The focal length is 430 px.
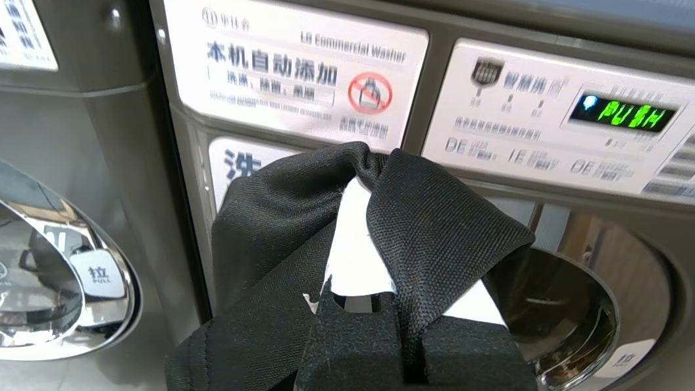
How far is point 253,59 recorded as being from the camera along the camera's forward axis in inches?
12.24

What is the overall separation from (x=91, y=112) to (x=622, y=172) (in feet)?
1.504

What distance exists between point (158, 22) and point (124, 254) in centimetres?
32.6

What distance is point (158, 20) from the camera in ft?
1.059

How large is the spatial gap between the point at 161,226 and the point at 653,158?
50.8 centimetres

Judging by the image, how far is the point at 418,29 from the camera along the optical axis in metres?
0.274

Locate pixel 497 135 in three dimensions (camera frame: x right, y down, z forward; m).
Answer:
(0.113, -0.045, 0.322)

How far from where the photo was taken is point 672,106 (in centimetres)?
29.5

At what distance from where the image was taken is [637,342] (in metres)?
0.545

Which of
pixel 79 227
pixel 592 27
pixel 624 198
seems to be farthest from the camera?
pixel 79 227

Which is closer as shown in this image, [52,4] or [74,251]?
[52,4]

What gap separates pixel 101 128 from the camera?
0.405 m

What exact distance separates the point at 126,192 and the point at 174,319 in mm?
280

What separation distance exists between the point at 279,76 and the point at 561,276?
0.374 metres

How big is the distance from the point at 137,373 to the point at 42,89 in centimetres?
60.6

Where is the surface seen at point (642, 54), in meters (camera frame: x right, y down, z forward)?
(0.188, -0.090, 0.270)

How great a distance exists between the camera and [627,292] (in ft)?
1.566

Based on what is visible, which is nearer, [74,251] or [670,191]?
[670,191]

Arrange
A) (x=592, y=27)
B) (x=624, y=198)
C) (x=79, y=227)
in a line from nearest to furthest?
(x=592, y=27) < (x=624, y=198) < (x=79, y=227)

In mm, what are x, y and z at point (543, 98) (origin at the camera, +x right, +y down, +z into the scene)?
(137, -68, 297)

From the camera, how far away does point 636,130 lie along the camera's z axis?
0.311 m

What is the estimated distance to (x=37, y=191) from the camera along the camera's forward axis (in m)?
0.466
